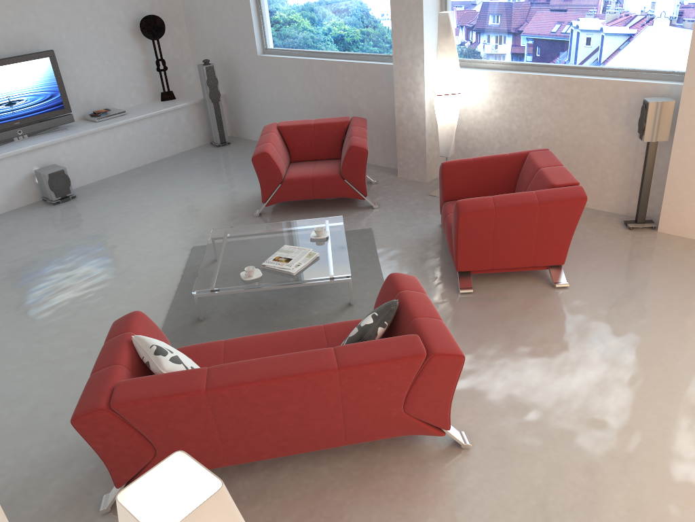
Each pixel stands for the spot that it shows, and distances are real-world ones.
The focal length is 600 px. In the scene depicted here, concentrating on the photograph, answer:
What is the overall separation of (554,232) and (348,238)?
6.20 feet

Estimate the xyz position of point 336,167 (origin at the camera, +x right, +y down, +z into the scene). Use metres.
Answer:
(-0.12, -0.96, 6.19)

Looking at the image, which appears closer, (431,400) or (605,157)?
(431,400)

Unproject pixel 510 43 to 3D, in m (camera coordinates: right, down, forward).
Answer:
(1.56, -2.07, 5.73)

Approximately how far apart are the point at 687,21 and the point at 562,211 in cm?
194

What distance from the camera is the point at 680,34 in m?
4.78

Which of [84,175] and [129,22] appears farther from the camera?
[129,22]

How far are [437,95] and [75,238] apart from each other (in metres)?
3.87

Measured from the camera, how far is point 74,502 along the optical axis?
10.1 feet

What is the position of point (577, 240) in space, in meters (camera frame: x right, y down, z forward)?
(1.98, -0.17, 5.17)

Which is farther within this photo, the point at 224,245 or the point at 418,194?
the point at 418,194

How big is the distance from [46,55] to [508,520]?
716cm

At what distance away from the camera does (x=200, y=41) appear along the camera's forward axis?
862 cm

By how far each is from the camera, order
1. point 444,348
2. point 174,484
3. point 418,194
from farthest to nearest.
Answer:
point 418,194
point 444,348
point 174,484

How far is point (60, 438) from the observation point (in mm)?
3520

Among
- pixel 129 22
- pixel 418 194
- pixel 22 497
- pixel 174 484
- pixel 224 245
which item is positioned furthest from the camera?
pixel 129 22

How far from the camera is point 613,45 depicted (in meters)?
5.15

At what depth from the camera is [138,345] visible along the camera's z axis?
3.07 metres

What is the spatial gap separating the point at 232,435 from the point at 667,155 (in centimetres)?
430

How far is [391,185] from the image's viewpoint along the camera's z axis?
6691mm

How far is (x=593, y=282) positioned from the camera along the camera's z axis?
179 inches

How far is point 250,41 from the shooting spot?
7935 millimetres

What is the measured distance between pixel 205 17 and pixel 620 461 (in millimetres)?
7635
